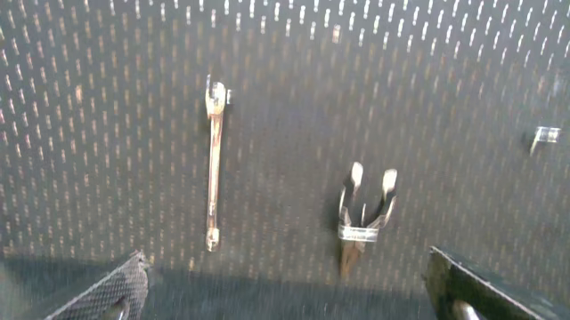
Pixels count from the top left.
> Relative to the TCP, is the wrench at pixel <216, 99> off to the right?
No.
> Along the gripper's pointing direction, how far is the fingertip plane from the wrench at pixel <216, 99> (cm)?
About 24.2 cm.
